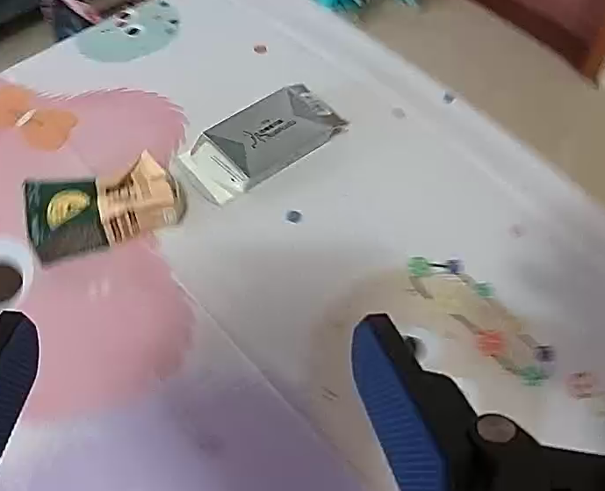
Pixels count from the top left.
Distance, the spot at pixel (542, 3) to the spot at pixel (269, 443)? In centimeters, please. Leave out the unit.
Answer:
202.4
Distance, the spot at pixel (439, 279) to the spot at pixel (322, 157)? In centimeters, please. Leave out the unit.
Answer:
13.6
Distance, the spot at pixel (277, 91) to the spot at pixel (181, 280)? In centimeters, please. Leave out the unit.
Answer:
18.1
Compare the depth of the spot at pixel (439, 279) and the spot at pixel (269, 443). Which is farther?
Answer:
spot at pixel (439, 279)
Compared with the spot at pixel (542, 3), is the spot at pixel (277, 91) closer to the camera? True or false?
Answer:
True.
